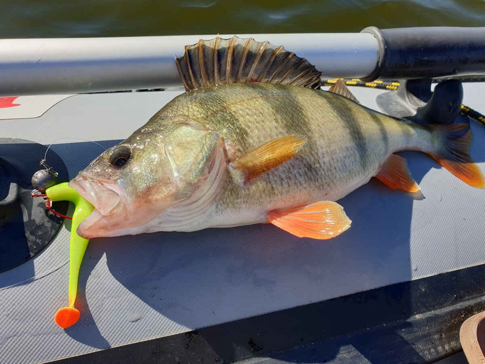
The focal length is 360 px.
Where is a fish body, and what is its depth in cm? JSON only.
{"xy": [228, 138], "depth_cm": 28.9}
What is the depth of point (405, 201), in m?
0.367
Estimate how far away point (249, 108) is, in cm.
30.2
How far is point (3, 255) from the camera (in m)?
0.276
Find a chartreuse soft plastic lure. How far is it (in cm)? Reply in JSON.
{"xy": [74, 248], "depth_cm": 27.5}
